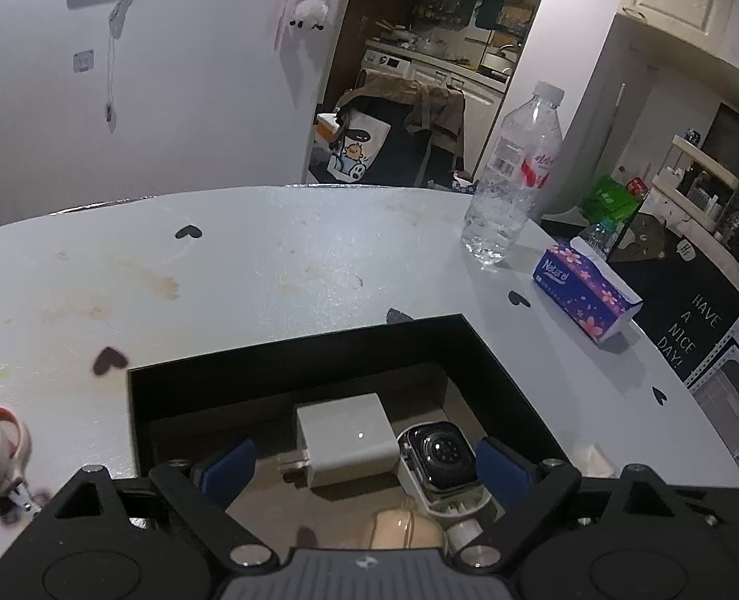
(1) Can you tell how far the point at (x=254, y=524) is from the camera, in cm?
Solution: 17.2
(2) Range to the point at (x=131, y=437), in cm?
Solution: 12.7
(3) I need to know which of the point at (x=430, y=187) and the point at (x=565, y=327) is farther from the camera.
Solution: point at (x=430, y=187)
(4) What depth would a depth sensor at the camera report for the point at (x=623, y=510), in cm?
Solution: 6.1
